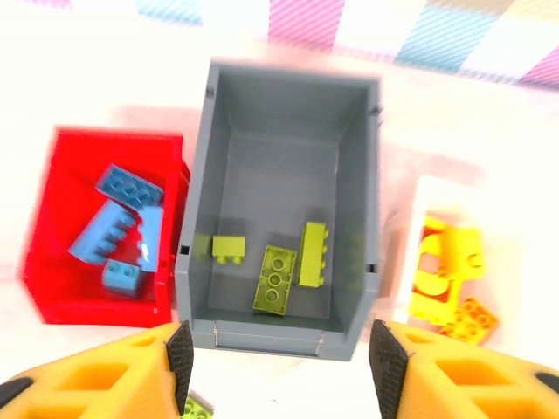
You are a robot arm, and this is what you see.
What gripper opening do I need for the glossy lime-green studded plastic brick seen at (278,264)? [centimetres] Just the number. Answer: 3.2
Give the depth of the lime green brick seen at (228,246) relative to the camera. [centimetres] Just the number. Answer: 34.0
how long is the glossy lime-green studded plastic brick seen at (278,264) actually, not in the image
[centimetres] Just the number. Answer: 6.6
